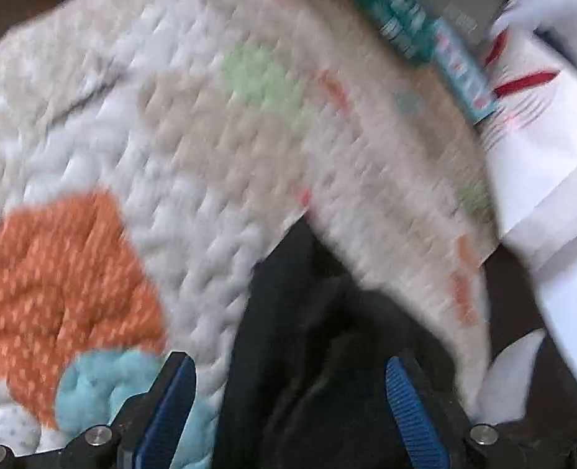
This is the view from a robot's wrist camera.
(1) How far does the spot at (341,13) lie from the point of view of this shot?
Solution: 19.2 inches
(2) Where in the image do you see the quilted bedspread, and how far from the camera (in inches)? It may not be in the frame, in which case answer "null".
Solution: (109,189), 6.1 inches
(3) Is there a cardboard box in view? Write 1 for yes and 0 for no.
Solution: 0
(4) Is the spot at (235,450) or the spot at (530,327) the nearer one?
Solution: The spot at (235,450)
